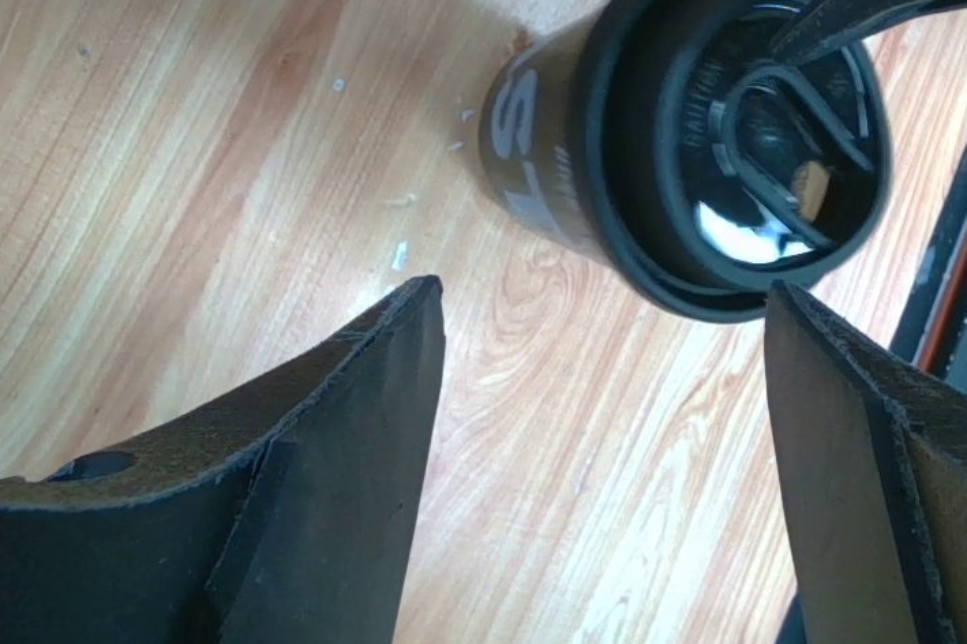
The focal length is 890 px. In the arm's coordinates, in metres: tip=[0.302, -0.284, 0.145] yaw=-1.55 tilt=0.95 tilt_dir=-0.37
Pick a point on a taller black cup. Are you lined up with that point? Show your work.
Taller black cup: pixel (688, 156)
Spot straight below the gripper: (397, 248)
Offset right in the image ≈ 0.034 m
Offset up in the image ≈ 0.027 m
Image right, in the arm's axes = (cos(yaw), sin(yaw)) = (cos(-1.55), sin(-1.55)) = (0.021, -1.000)
Image up, in the arm's axes = (-sin(yaw), cos(yaw)) = (1.000, 0.021)
Move = offset right × image right + offset up × image up = 0.034 × (0.021, -1.000) + 0.027 × (1.000, 0.021) = (0.028, -0.033) m
Target = tip + move = (0.302, -0.284) + (0.028, -0.033) = (0.330, -0.317) m
Length of the move = √(0.028² + (-0.033)²) = 0.043 m
Lined up (within 0.02 m)? 0.043 ≥ 0.02, so no
